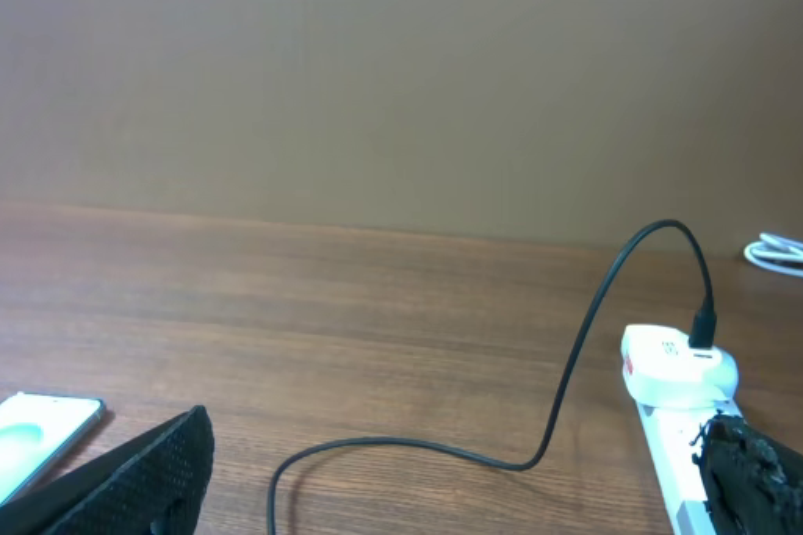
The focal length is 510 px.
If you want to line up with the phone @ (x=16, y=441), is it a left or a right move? Looks like left.
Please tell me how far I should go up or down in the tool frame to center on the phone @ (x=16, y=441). It's 16.1 centimetres down.
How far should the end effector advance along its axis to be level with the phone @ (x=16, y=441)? Something like 15.7 centimetres.
